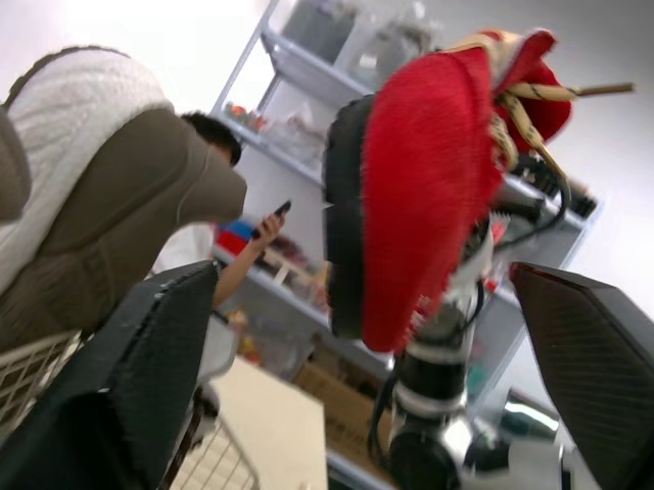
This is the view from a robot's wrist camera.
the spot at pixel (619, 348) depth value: 6.5 centimeters.
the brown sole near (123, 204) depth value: 19.2 centimeters.
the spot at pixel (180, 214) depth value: 20.8 centimeters.
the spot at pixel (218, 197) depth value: 21.9 centimeters.
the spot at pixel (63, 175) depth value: 18.1 centimeters.
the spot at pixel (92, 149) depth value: 18.5 centimeters.
